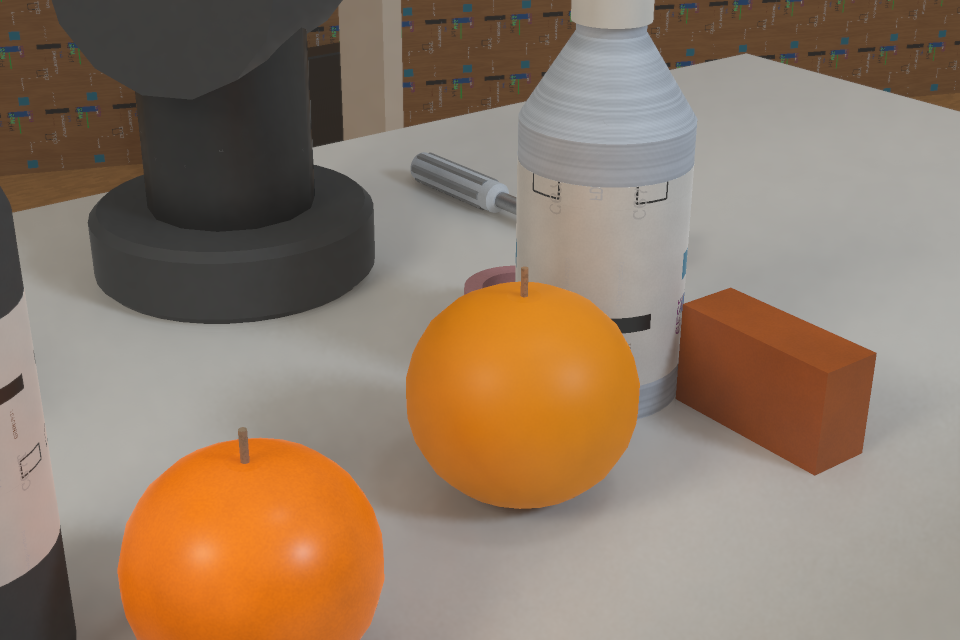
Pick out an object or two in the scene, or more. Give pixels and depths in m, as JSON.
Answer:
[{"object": "screwdriver", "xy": [462, 183], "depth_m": 0.741}]

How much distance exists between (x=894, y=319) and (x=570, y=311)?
0.752ft

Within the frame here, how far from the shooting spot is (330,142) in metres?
3.194

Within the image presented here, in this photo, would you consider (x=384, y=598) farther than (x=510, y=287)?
No

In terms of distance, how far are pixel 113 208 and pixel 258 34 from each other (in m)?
0.138

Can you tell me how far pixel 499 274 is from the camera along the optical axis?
0.614 metres

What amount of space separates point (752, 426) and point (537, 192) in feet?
0.398

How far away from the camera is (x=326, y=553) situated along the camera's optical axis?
0.360 m

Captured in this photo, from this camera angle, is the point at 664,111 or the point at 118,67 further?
the point at 118,67

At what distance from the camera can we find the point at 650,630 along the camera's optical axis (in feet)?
1.363

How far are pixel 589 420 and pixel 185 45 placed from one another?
0.813ft

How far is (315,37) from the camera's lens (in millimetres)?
3259

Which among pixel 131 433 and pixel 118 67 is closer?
pixel 131 433

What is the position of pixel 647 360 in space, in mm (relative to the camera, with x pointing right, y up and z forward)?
(65, -16, 524)

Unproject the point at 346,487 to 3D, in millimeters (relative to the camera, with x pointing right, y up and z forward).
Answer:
(-37, -47, 379)

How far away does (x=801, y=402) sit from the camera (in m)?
0.492

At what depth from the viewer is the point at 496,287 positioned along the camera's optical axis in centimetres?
46.8

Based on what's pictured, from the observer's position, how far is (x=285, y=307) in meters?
0.611
